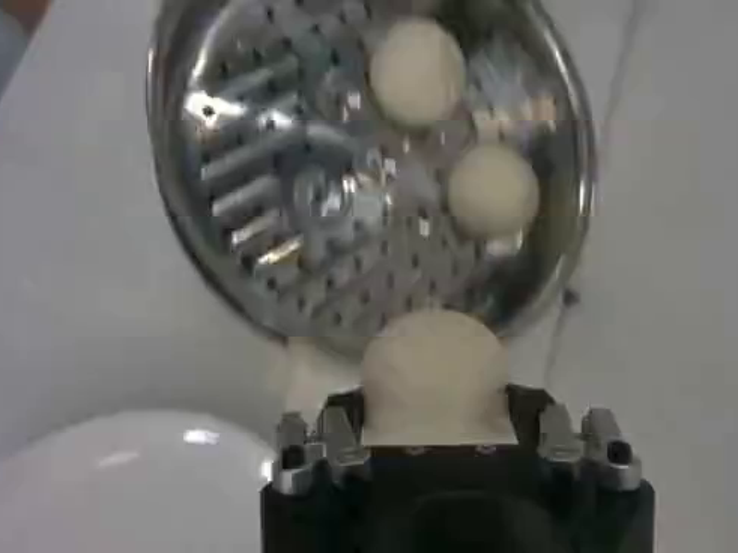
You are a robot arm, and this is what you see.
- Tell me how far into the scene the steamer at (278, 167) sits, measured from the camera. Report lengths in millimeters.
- Around 348 millimeters.
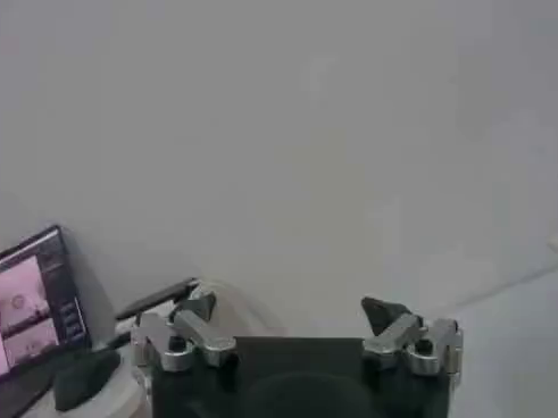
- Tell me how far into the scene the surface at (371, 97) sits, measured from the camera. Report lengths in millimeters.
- Around 610 millimeters.
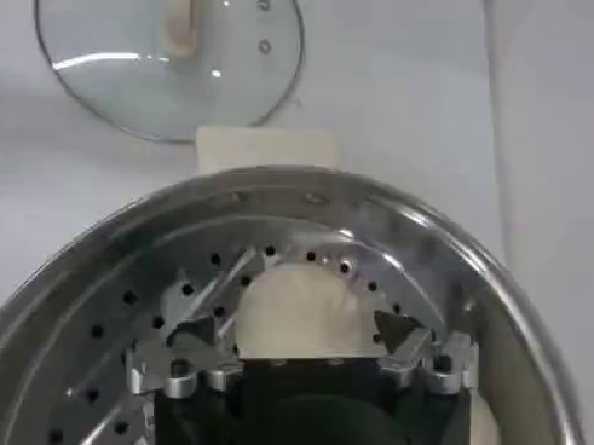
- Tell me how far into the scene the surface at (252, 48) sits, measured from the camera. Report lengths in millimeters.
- Around 457 millimeters.
